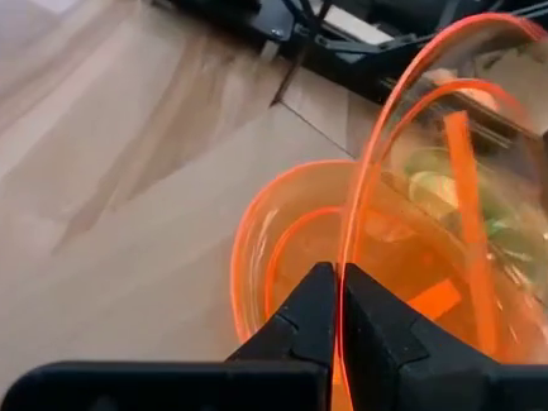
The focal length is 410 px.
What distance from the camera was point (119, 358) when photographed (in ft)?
0.540

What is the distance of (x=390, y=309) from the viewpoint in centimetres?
7.4

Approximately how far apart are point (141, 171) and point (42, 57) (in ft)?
0.323

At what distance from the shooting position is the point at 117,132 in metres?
0.239

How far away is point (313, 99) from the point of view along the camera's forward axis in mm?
348

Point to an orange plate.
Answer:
[289, 253]

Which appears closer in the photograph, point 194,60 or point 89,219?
point 89,219

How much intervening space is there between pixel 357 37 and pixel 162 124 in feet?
0.905

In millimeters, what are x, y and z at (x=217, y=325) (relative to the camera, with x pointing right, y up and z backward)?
(-26, -55, -189)

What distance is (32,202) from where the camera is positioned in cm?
19.2

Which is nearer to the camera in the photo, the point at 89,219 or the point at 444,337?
the point at 444,337

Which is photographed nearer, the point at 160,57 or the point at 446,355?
the point at 446,355

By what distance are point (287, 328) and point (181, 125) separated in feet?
0.708

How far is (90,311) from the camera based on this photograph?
172 mm

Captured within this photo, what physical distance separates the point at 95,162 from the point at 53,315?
85mm

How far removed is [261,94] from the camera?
322 millimetres

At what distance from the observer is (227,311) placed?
0.641ft

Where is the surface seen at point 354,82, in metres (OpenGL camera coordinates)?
(0.077, 0.116, -0.385)
